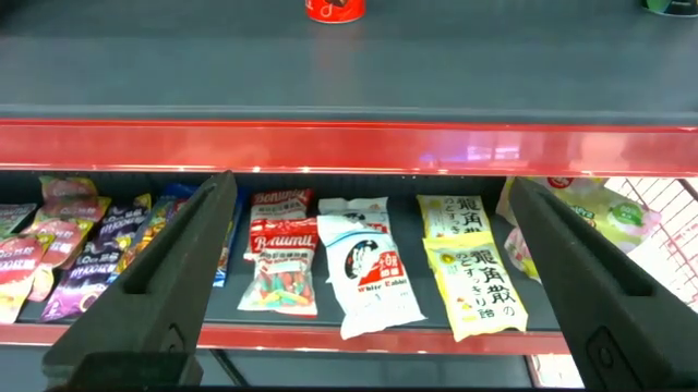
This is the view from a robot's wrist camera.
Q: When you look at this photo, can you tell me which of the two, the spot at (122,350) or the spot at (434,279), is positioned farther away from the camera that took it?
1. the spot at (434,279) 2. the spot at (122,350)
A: 1
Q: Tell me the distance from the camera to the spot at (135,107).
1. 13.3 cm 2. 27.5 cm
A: 2
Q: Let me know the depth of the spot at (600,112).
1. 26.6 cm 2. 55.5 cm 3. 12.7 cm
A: 1
